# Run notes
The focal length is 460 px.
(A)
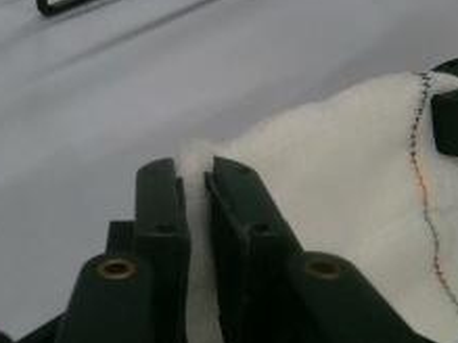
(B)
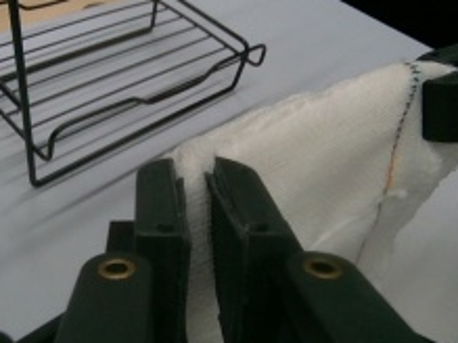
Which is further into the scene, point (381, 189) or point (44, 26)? point (44, 26)
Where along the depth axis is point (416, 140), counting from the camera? roughly 16.8 cm
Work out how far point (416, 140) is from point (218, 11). roughly 37.3 cm
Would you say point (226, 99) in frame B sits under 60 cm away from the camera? yes
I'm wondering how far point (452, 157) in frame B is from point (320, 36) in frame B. roughly 35.7 cm
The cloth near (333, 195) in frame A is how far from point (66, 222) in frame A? roughly 8.0 cm
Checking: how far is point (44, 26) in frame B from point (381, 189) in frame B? roughly 34.9 cm
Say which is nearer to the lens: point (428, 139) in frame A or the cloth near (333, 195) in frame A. the cloth near (333, 195) in frame A
